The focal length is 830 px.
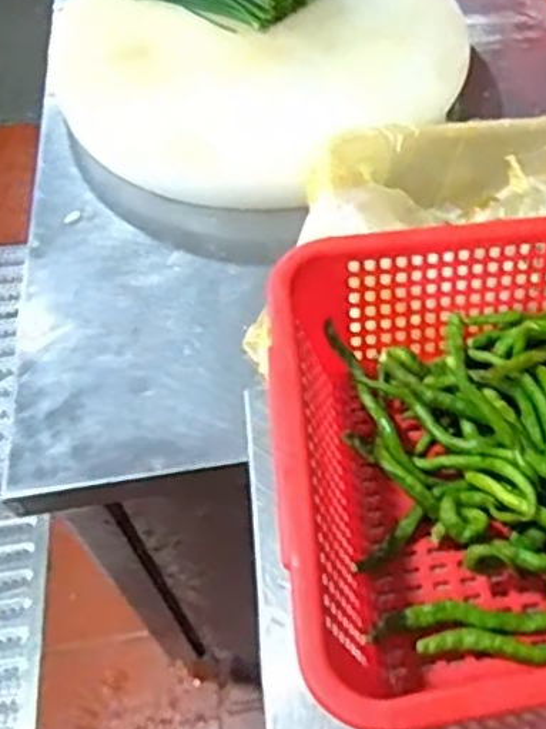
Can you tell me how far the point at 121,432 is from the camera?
0.731 metres

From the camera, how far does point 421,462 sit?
0.563m

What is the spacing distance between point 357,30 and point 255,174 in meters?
0.213

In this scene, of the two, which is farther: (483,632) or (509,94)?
(509,94)

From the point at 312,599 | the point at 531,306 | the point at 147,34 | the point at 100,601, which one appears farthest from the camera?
the point at 100,601

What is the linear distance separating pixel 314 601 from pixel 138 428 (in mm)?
344

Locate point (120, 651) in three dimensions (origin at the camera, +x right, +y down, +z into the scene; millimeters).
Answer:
(-234, 455, 1449)

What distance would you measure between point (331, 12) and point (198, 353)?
46.2 centimetres

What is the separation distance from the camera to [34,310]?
32.15 inches

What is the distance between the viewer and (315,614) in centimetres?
42.0

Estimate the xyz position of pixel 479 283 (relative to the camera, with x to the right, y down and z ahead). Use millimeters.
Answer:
(149, -59, 576)

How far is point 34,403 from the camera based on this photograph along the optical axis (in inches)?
29.61

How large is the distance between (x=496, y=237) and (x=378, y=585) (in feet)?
0.797

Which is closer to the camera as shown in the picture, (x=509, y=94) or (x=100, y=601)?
(x=509, y=94)

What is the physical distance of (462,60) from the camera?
874 millimetres

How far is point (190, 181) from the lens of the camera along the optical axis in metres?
0.914

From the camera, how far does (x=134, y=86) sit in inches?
38.08

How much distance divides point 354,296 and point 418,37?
46.5 centimetres

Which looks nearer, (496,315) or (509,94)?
(496,315)

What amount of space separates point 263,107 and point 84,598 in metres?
1.020

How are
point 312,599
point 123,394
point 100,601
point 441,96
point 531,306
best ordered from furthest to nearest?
point 100,601
point 441,96
point 123,394
point 531,306
point 312,599

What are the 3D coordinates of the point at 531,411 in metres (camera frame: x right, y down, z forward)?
(0.177, 0.032, 0.551)

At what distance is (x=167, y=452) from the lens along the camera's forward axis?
72.8 centimetres
